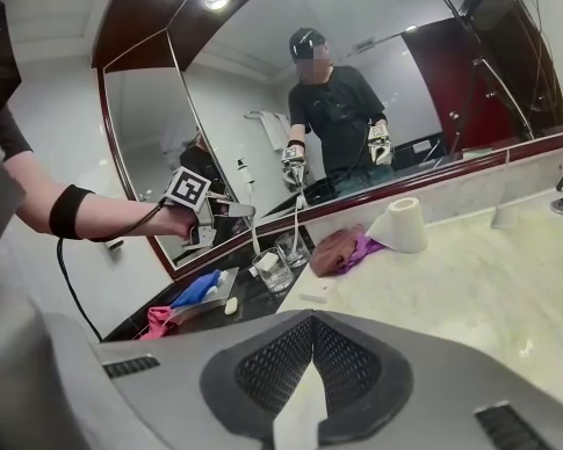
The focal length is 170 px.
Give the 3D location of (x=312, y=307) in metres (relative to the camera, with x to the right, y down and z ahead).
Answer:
(0.058, 0.164, 0.322)

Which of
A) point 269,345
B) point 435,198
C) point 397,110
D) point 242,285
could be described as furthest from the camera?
point 397,110

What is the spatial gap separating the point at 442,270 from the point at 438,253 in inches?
2.07

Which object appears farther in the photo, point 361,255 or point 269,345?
point 361,255

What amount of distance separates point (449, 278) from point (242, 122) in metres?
1.44

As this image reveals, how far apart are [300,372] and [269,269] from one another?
0.35m

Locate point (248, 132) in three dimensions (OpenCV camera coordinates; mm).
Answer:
(-263, -692, 1242)

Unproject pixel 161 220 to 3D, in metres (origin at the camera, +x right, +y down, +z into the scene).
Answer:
(-0.238, -0.007, 0.325)

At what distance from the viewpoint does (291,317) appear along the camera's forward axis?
3.85 inches

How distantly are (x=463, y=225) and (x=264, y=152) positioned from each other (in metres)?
1.33

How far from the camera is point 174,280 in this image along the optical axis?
67.6 cm

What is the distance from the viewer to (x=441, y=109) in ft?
3.02

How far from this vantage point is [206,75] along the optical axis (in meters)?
1.00

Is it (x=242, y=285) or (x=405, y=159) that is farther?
(x=405, y=159)

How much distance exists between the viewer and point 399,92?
1.52 meters

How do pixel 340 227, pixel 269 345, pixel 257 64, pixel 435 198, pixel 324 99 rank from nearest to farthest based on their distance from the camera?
pixel 269 345 → pixel 435 198 → pixel 340 227 → pixel 324 99 → pixel 257 64

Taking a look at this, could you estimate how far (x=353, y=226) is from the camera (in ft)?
1.45

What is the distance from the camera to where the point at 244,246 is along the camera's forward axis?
686mm

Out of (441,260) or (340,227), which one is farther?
(340,227)

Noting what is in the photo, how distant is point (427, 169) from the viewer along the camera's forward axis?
30.1cm

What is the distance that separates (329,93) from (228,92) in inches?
32.60

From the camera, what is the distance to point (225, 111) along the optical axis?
1103mm

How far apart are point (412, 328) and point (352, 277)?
17.2 centimetres
